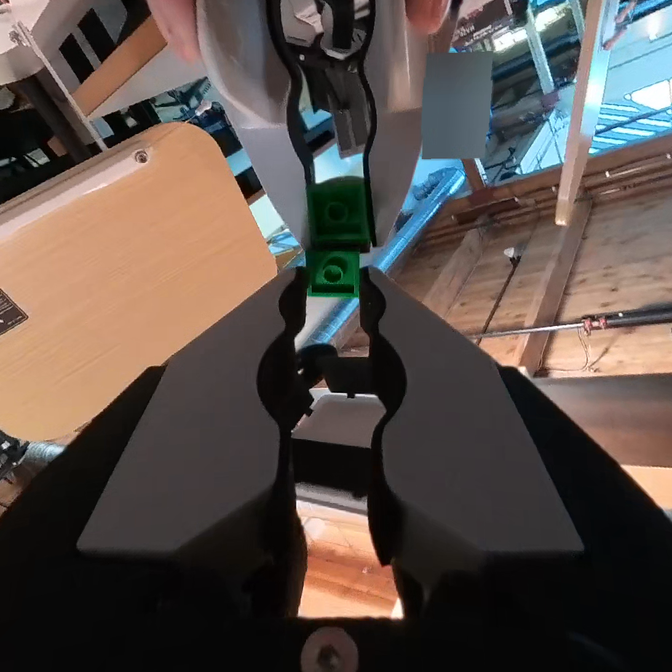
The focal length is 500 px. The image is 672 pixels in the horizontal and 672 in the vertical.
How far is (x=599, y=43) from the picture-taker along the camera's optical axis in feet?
1.28

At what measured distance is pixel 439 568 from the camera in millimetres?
70

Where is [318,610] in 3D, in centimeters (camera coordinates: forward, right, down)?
(317.1, -11.3, 171.2)

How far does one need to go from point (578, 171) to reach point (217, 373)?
0.47m

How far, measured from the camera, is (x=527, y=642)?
0.172ft

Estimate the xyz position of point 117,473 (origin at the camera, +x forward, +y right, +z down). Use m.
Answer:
(0.076, -0.033, 0.021)

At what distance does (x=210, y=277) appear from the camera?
566 mm

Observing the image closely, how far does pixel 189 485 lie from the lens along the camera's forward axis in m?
0.07

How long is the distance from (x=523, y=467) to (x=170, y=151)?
0.49m

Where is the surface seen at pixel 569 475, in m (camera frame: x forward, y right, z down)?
(0.075, 0.035, 0.021)

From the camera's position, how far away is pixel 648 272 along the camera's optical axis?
4366 mm

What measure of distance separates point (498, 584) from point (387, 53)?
0.11 m

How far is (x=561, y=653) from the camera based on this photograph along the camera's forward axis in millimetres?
52

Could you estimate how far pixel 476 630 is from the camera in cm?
5.4

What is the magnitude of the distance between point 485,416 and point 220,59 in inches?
3.72

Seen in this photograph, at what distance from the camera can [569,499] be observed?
7.1 centimetres
